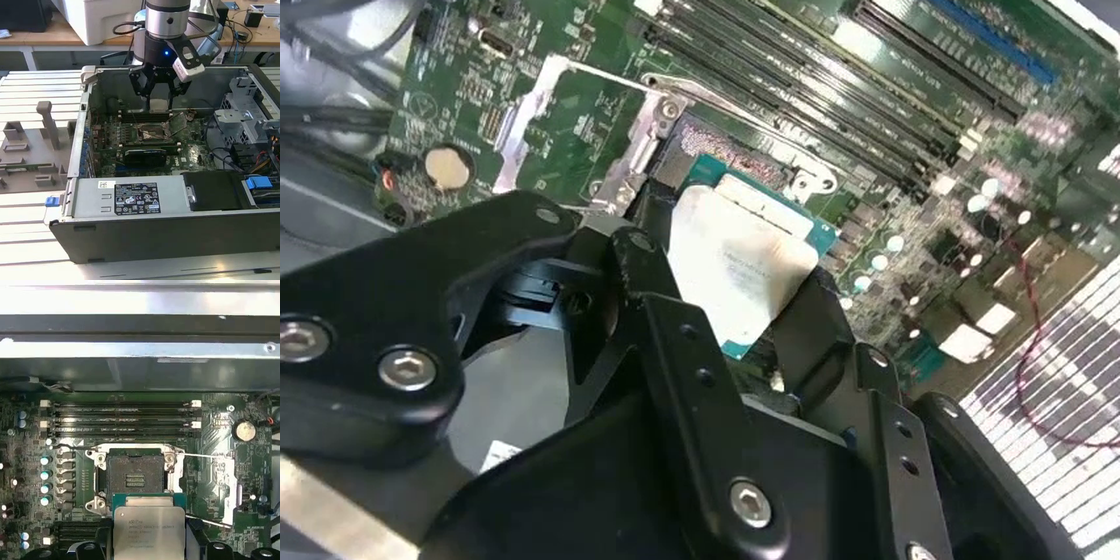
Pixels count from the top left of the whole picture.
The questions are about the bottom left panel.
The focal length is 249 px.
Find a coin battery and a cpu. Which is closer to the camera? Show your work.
Coin battery: pixel (242, 430), depth ~ 25.4 cm
Cpu: pixel (148, 536), depth ~ 14.8 cm
Depths: 14.8 < 25.4
Closer: cpu
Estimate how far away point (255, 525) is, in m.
0.261
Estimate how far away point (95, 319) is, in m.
0.107
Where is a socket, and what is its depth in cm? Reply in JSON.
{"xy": [135, 474], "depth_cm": 25.6}
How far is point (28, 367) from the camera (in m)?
0.177
